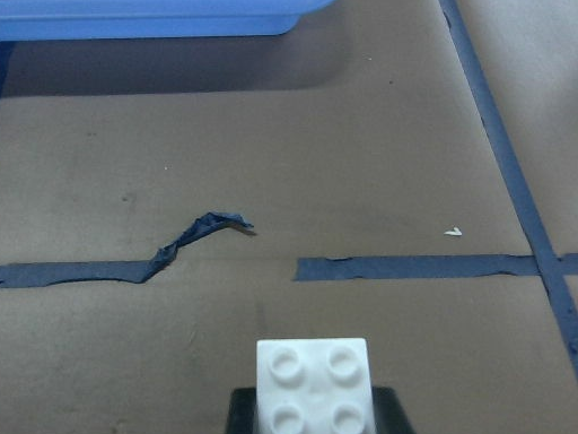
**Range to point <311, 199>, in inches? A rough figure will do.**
9 in

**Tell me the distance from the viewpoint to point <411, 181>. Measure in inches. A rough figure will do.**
9 in

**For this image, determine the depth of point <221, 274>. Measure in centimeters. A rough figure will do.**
20 cm

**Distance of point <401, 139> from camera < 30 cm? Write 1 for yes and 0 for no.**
1

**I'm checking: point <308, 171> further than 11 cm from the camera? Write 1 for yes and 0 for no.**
1

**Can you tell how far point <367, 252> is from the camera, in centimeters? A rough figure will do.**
21 cm

